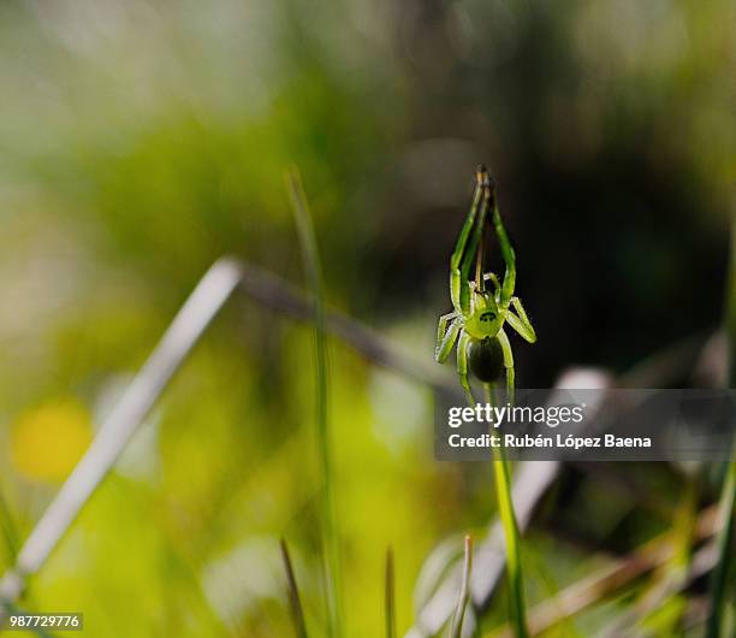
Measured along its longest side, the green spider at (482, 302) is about 2.7 cm.
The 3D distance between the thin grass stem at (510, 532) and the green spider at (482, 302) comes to 2.9 cm.
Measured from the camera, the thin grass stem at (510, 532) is 16.0 cm away.
